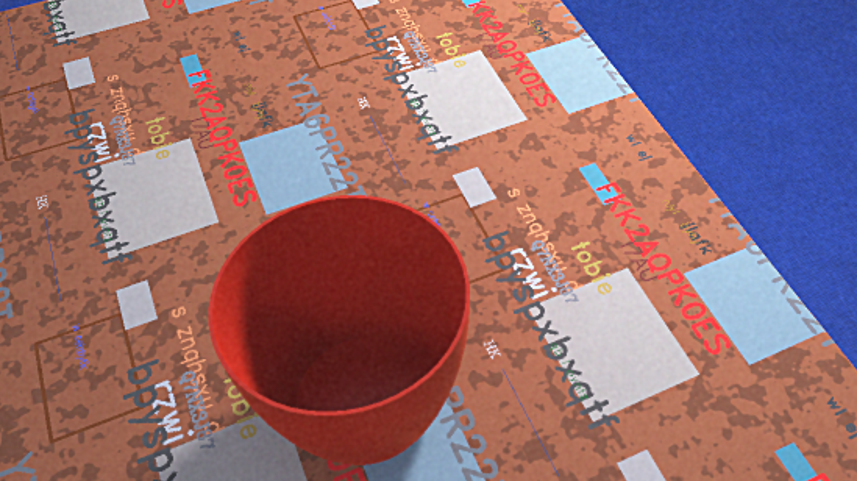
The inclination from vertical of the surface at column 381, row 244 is 8 degrees.
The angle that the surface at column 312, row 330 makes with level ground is 72 degrees.
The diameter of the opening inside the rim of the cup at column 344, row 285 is 3 inches.
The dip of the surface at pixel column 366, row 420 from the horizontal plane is 88 degrees.
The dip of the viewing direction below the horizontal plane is 53 degrees.
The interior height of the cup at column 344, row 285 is 3 inches.
